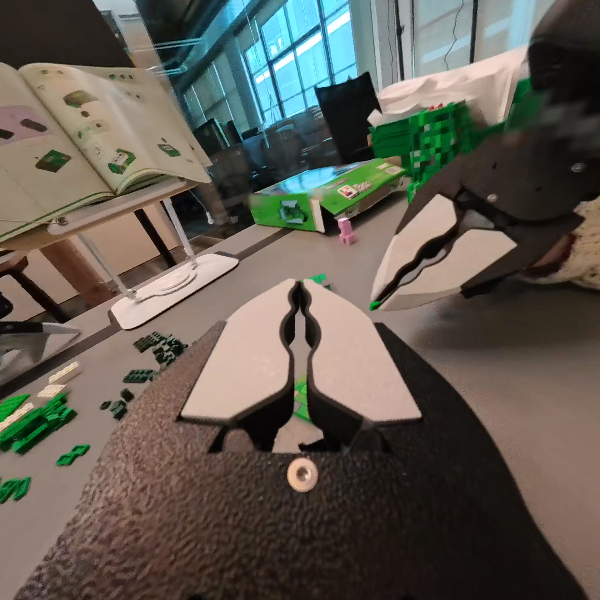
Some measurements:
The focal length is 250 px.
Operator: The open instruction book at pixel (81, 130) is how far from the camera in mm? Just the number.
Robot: 340
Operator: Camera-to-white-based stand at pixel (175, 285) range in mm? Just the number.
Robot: 466
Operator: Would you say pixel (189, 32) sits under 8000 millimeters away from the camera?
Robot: Yes
